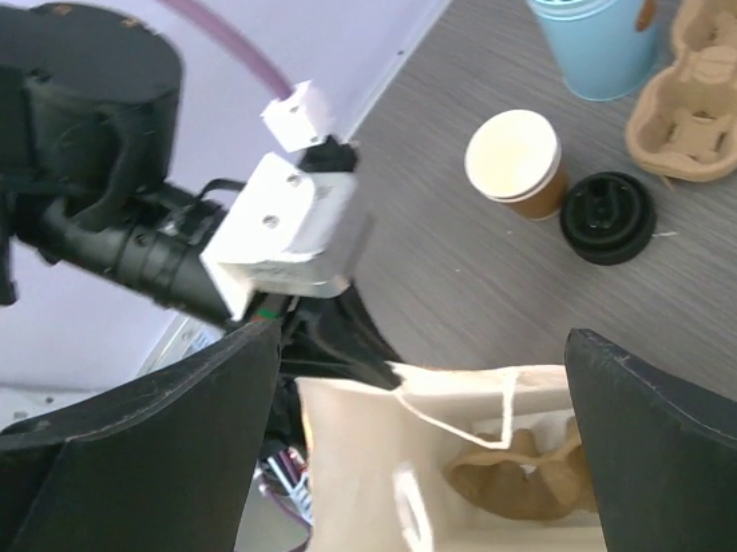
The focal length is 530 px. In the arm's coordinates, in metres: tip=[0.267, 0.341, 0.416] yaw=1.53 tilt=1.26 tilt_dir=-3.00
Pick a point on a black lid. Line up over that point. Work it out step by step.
Black lid: at (607, 211)
Spot straight below the gripper: (631, 426)
Error right in the picture ≈ 0.007 m (measured parallel to the ground, though from here the point appears left of the landing spot)
Error up in the picture ≈ 0.195 m
Picture right, in the arm's axes = (cos(yaw), sin(yaw)) = (cos(1.53), sin(1.53)) = (0.041, 0.999)
Picture up, in the arm's axes = (-sin(yaw), cos(yaw)) = (-0.999, 0.041)
Move = error right × picture right + error up × picture up = 0.007 × (0.041, 0.999) + 0.195 × (-0.999, 0.041) = (-0.195, 0.015) m
New position = tip + move = (0.267, 0.341) + (-0.195, 0.015) = (0.072, 0.356) m
Distance to move = √((-0.195)² + 0.015²) = 0.196 m
Already lined up (within 0.02 m)? 0.196 ≥ 0.02, so no
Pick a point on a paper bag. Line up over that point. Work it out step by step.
Paper bag: at (381, 445)
Spot straight below the gripper: (631, 426)
Error right in the picture ≈ -0.133 m
Error up in the picture ≈ -0.022 m
Picture right, in the arm's axes = (cos(yaw), sin(yaw)) = (cos(1.53), sin(1.53)) = (0.041, 0.999)
Picture up, in the arm's axes = (-sin(yaw), cos(yaw)) = (-0.999, 0.041)
Move = error right × picture right + error up × picture up = -0.133 × (0.041, 0.999) + (-0.022) × (-0.999, 0.041) = (0.017, -0.134) m
New position = tip + move = (0.267, 0.341) + (0.017, -0.134) = (0.284, 0.207) m
Distance to move = √(0.017² + (-0.134)²) = 0.135 m
Already lined up (within 0.02 m)? 0.135 ≥ 0.02, so no
